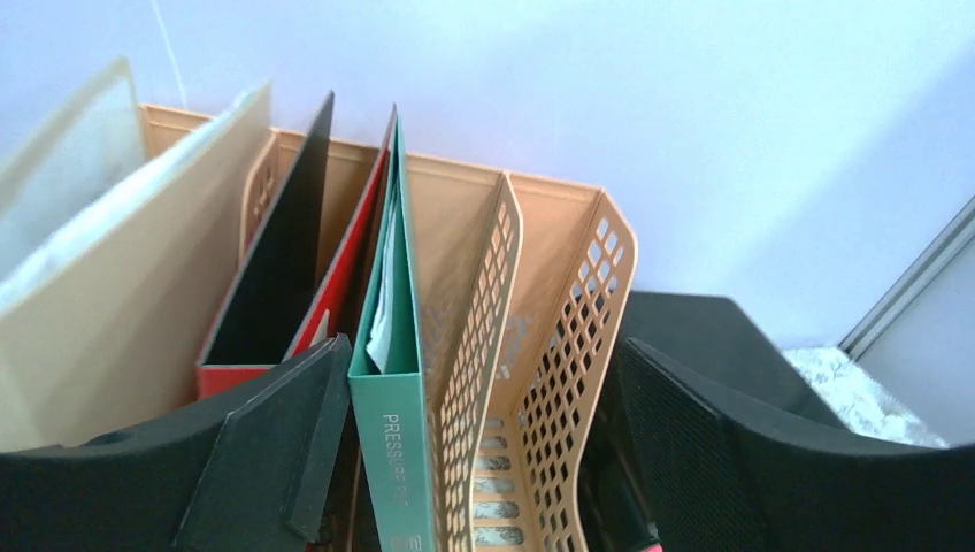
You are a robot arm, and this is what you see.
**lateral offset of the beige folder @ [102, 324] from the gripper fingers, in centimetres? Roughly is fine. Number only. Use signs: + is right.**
-12

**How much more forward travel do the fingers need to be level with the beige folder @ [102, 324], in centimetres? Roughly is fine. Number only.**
1

